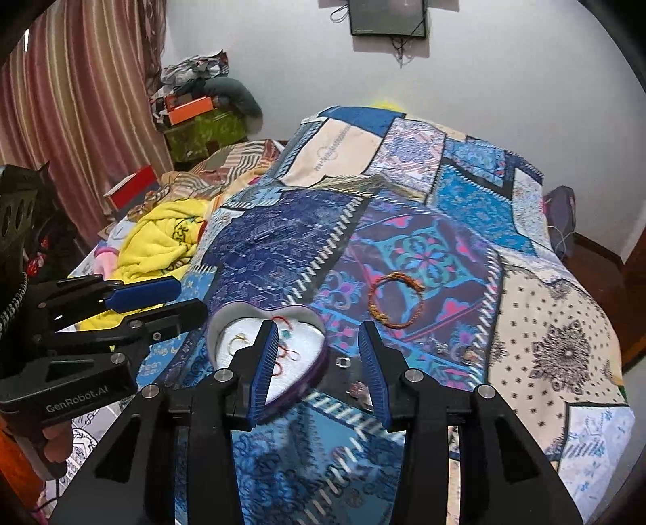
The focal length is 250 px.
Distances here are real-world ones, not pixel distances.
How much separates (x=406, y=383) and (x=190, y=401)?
68mm

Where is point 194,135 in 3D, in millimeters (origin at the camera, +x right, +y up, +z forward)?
(-763, 832, 1286)

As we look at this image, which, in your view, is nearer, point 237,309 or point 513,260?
point 237,309

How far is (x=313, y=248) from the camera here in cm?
30.1

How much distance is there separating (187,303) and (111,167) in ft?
6.021

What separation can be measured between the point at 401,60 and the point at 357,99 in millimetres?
369

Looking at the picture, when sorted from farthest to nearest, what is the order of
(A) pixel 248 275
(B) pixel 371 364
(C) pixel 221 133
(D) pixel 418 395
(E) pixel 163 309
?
(C) pixel 221 133 → (A) pixel 248 275 → (E) pixel 163 309 → (B) pixel 371 364 → (D) pixel 418 395

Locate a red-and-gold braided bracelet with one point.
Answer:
[397, 305]

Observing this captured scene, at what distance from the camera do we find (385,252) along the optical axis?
0.279 meters

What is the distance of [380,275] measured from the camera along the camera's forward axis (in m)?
0.267

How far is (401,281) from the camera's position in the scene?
25.8 cm

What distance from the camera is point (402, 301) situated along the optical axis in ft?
0.804

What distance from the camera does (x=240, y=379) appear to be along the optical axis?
0.074 metres

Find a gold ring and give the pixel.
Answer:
[238,337]

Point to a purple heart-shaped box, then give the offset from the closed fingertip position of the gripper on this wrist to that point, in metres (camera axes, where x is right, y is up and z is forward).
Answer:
(319, 329), offset (0.003, -0.014, 0.067)

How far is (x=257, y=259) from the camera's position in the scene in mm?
296

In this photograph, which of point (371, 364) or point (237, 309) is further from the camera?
point (237, 309)

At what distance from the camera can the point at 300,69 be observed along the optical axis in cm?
116.9

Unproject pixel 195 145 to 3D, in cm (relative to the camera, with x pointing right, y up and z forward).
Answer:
(-77.4, 78.6, 134.5)

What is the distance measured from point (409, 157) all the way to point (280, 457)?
65.4 cm
